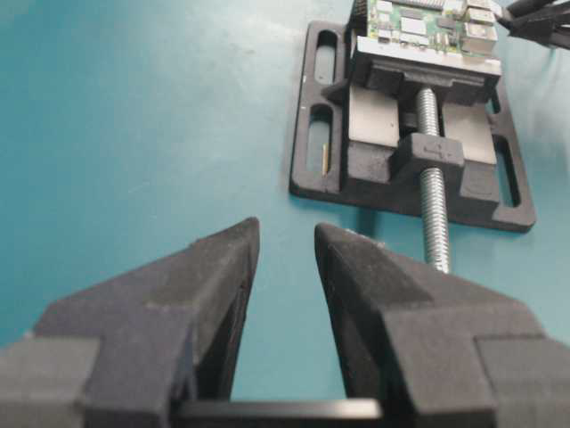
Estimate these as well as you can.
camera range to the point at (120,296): 3 inches
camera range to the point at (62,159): 14 inches
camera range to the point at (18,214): 13 inches
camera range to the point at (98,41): 17 inches
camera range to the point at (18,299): 12 inches
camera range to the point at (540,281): 14 inches
